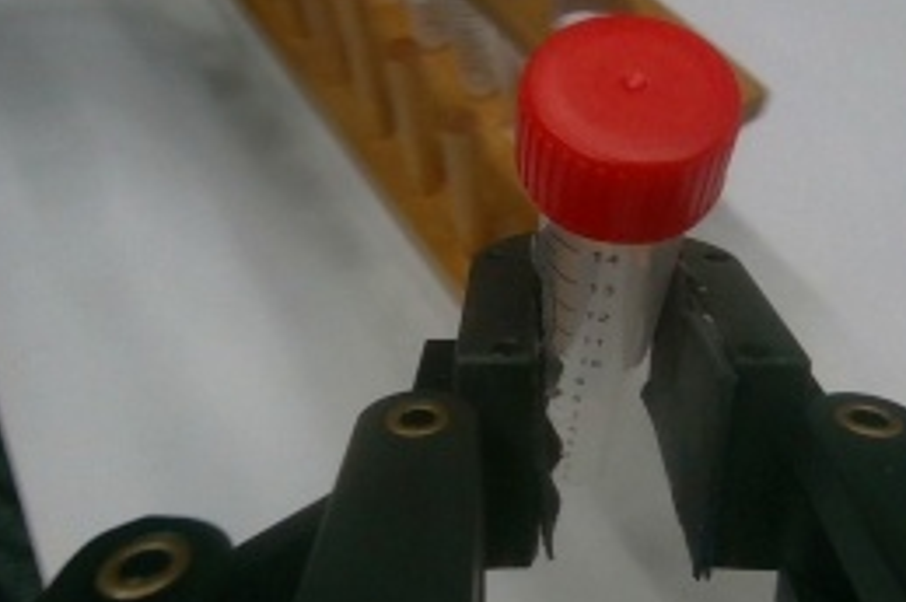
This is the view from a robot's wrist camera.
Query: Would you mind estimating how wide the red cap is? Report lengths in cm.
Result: 1.6 cm
